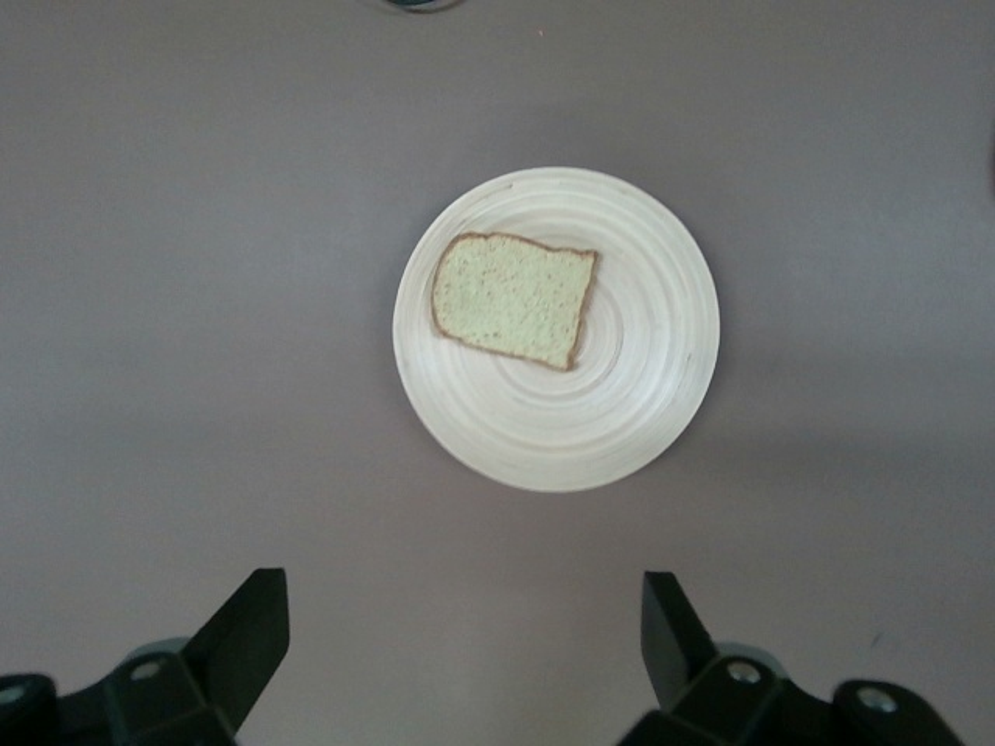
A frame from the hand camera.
From the tips of the fingers, how far is it to the plate at (537, 428) (millimeters)? A rough figure will do.
Answer:
441 mm.
